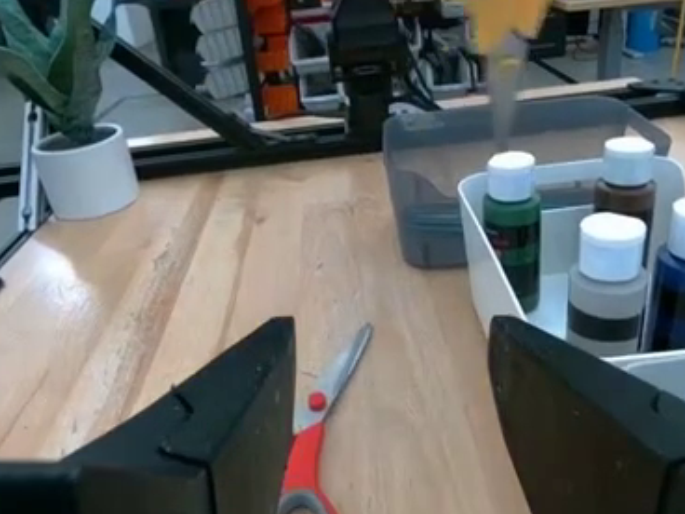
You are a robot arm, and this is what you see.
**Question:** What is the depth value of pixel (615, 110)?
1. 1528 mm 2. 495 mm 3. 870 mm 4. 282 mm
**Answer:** 2

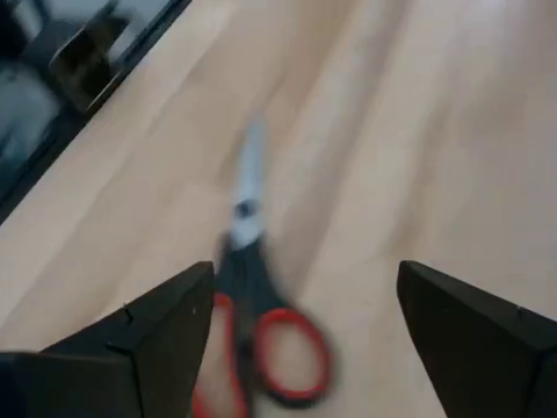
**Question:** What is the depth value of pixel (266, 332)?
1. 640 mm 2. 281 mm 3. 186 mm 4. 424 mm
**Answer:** 3

